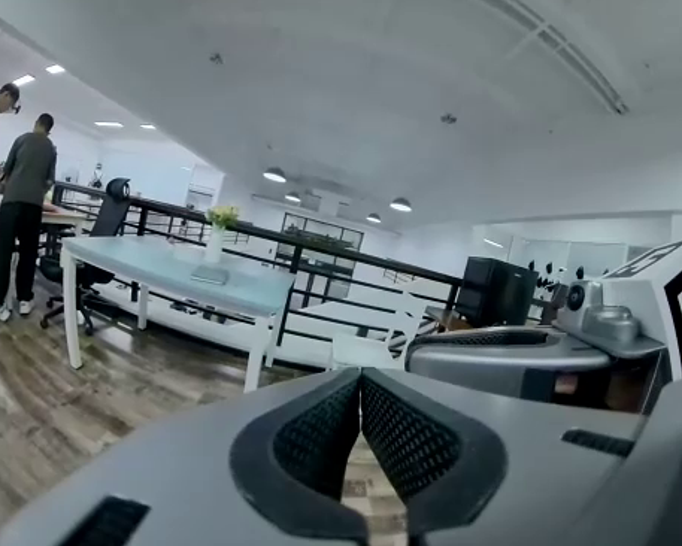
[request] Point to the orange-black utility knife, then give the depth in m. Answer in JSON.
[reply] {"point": null, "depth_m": null}
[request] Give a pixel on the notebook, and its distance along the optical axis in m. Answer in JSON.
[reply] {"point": [209, 273], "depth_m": 1.0}
